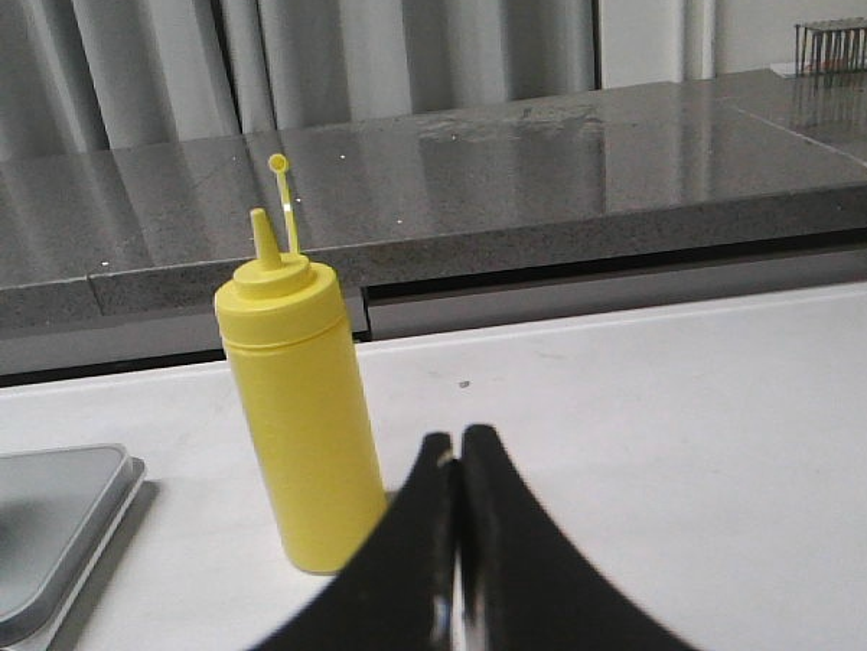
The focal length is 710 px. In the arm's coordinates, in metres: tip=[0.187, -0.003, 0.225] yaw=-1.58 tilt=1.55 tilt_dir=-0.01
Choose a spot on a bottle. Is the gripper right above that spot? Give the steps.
Bottle: pixel (280, 311)
Going straight down, the gripper lands: below the image
Gap right in the image ≈ -0.093 m
Gap up in the image ≈ 0.204 m
Image right, in the arm's axes = (cos(yaw), sin(yaw)) = (cos(-1.58), sin(-1.58)) = (-0.009, -1.000)
Image up, in the arm's axes = (-sin(yaw), cos(yaw)) = (1.000, -0.009)
Move = gap right * image right + gap up * image up = -0.093 * (-0.009, -1.000) + 0.204 * (1.000, -0.009) = (0.205, 0.091) m
New position = tip + move = (0.187, -0.003) + (0.205, 0.091) = (0.392, 0.088) m
Distance to move = sqrt(0.205^2 + 0.091^2) = 0.224 m
Lined up (within 0.02 m)? 0.224 >= 0.02, so no
